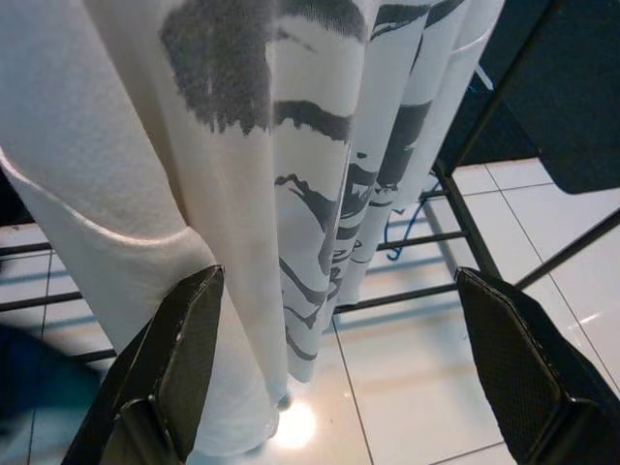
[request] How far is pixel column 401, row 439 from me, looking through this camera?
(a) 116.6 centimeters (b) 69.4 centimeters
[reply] (b) 69.4 centimeters
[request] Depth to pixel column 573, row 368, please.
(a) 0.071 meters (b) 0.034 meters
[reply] (a) 0.071 meters
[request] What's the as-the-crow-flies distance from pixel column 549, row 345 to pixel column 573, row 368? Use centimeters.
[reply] 0.6 centimeters
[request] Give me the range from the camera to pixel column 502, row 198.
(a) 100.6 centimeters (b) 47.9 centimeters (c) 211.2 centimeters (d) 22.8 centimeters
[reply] (a) 100.6 centimeters
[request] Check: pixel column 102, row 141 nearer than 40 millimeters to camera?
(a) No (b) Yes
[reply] (a) No
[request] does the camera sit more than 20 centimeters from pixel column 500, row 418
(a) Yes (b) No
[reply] (b) No
